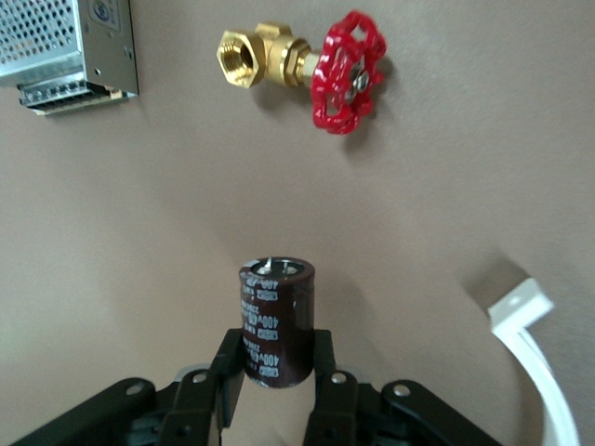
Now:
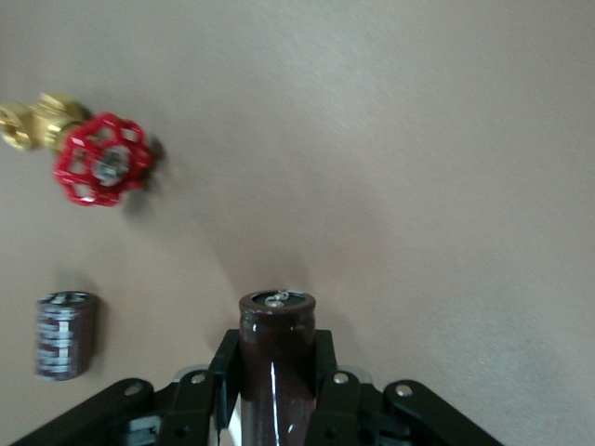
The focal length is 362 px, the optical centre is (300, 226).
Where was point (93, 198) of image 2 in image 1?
[339, 119]
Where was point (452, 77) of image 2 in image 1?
out of view
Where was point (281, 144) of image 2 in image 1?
[566, 17]
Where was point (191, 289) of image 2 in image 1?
[439, 228]
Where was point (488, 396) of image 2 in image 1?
out of view
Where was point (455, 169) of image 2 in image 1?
out of view
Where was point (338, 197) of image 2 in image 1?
out of view
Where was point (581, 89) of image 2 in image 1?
out of view
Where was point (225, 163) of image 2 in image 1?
[480, 61]
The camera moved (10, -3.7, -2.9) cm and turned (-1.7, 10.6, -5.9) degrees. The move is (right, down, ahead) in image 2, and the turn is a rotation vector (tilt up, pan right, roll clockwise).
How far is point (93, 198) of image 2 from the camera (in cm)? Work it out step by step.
In image 1: (339, 119)
Lens distortion: small
With the camera's turn undone = (339, 119) rotated by (1.7, -10.6, 5.9) degrees = (283, 109)
Disparity in x = 283 - 93 = 190 px
Pixels from centre = 283 - 300 = -17 px
Depth = (focal length * move right - pixels from centre * move ahead) / disparity = (362 * 10 - (-17) * (-2.9)) / 190 = (3620 - 49.3) / 190 = 3570.7 / 190 = 18.8 cm
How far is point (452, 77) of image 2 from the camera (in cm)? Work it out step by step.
In image 1: out of view, so can't triangulate
Estimated depth ~ 17.3 cm
